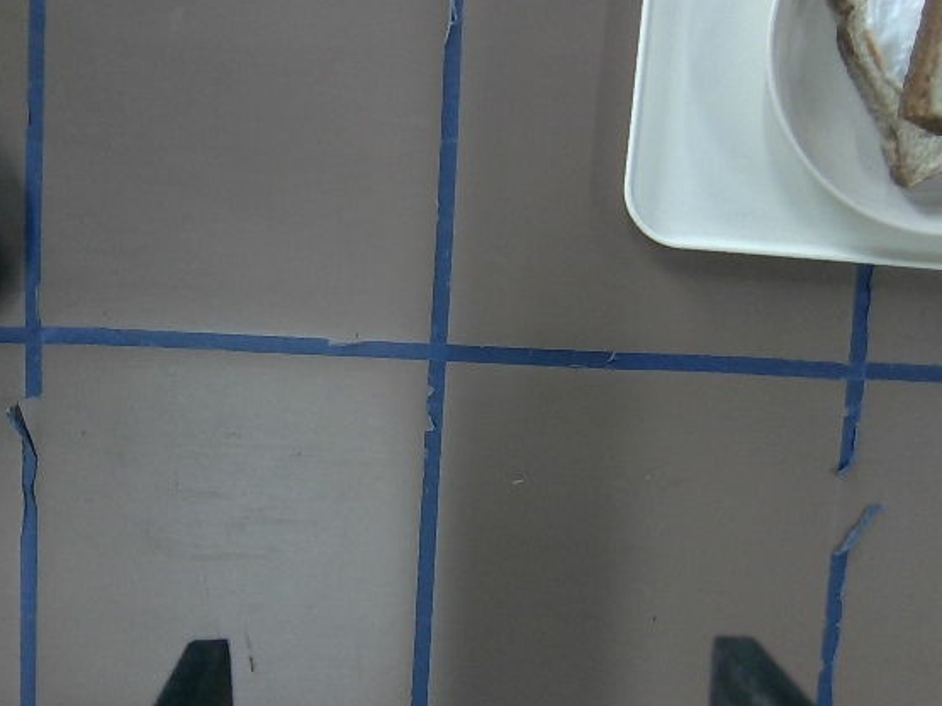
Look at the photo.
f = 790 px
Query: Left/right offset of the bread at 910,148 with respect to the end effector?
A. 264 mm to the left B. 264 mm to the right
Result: B
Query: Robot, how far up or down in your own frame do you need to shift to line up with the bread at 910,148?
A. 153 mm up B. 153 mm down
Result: A
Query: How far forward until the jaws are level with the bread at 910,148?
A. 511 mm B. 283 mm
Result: B
